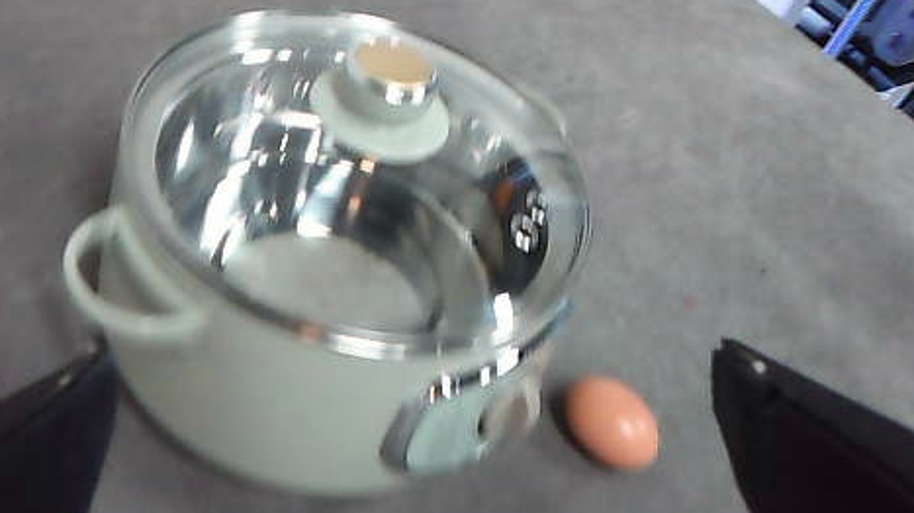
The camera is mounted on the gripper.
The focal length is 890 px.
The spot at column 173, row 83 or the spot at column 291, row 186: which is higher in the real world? It's the spot at column 173, row 83.
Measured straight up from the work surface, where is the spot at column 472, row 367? Its height is 12.5 cm.
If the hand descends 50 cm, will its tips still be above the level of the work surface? No.
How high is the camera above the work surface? It's 42.4 cm up.
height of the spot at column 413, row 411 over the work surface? It's 10.4 cm up.
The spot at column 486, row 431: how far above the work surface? It's 8.0 cm up.
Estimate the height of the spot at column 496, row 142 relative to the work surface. It's 12.1 cm up.
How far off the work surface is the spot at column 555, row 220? It's 12.3 cm up.
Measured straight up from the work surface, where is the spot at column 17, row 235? It's 0.0 cm up.
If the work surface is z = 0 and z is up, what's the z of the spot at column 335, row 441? Its height is 7.6 cm.
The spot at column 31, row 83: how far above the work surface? Its height is 0.0 cm.
